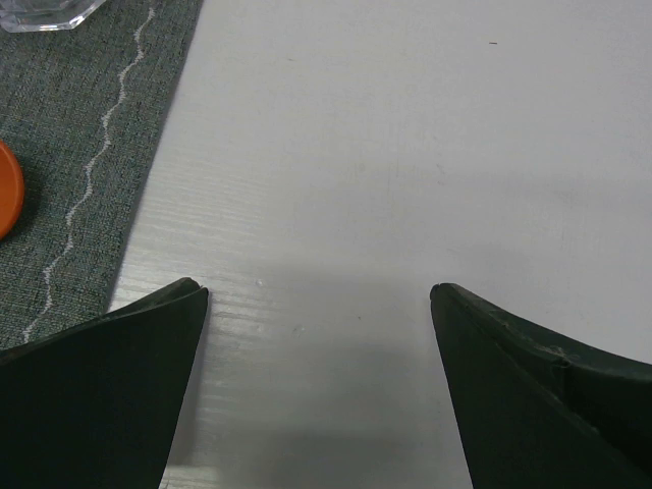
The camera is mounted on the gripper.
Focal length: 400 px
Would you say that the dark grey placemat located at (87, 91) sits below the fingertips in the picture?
no
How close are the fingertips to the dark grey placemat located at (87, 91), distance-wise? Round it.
13 centimetres
